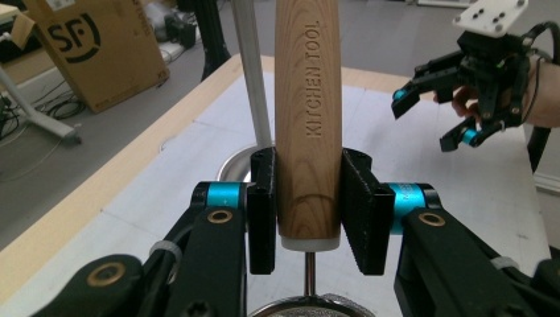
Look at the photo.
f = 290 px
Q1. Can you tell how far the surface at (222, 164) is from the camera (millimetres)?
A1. ~419mm

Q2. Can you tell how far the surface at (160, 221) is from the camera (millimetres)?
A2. ~356mm

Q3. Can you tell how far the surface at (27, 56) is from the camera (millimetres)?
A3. ~1926mm

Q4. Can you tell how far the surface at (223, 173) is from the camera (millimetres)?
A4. ~401mm

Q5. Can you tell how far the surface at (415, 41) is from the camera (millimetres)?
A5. ~2095mm

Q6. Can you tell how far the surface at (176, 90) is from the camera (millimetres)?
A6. ~1787mm

